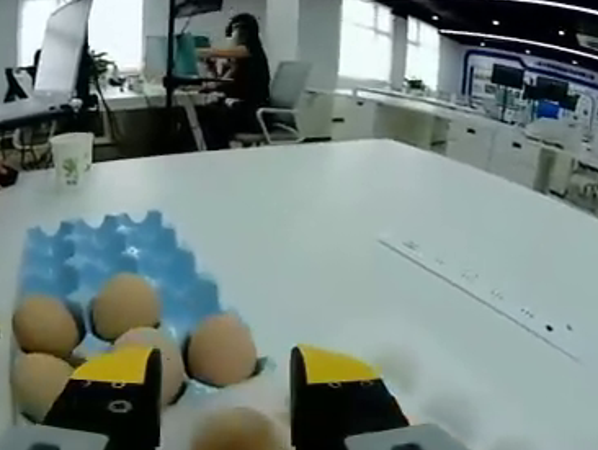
- Pixel column 124, row 64 or pixel column 250, row 229, which one's closer? Format: JSON
- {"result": "pixel column 250, row 229"}
- What distance separates pixel column 224, row 390 from pixel column 299, row 22 (cm)? Format: JSON
- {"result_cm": 439.9}
- what is distance between pixel column 151, row 221 and pixel column 124, row 64
In cm, please. Format: JSON
- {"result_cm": 444.0}
- Pick the nearer of pixel column 236, row 439 and pixel column 151, row 221. Format: JSON
- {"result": "pixel column 236, row 439"}
- Pixel column 231, row 437 vs pixel column 224, row 390: is the first one farther from the camera? Format: JSON
- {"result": false}
